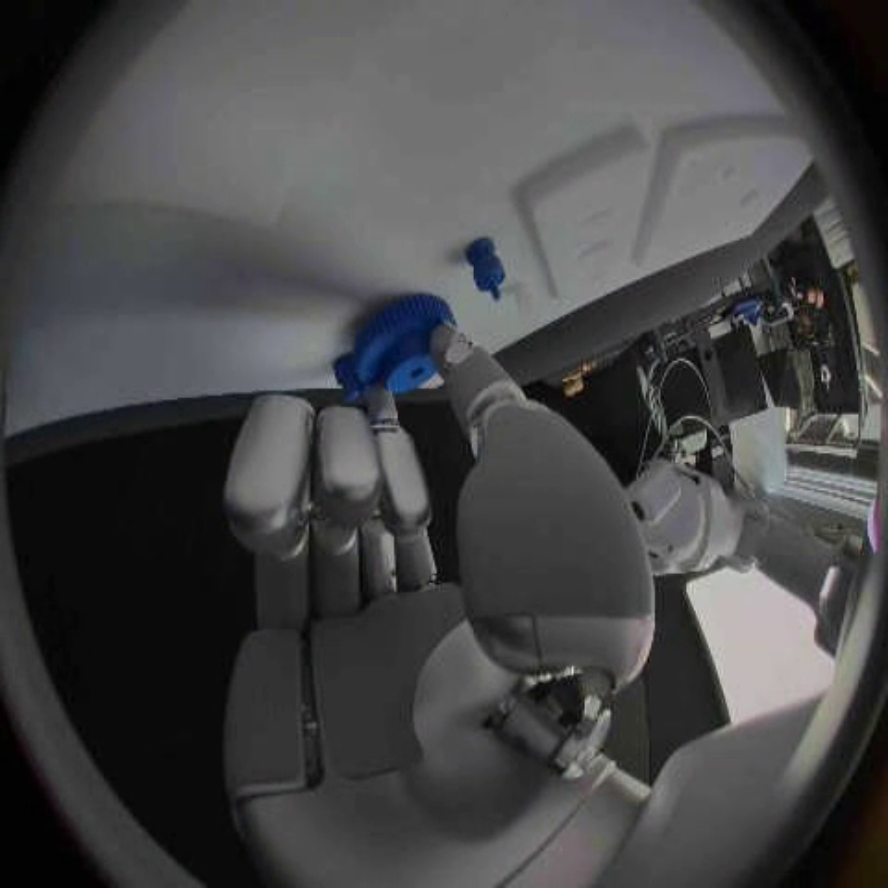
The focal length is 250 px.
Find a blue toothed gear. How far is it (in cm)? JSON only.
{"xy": [393, 350], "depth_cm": 12.3}
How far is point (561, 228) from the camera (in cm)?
8.5
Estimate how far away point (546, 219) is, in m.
0.079
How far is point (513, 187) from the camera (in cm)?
6.9
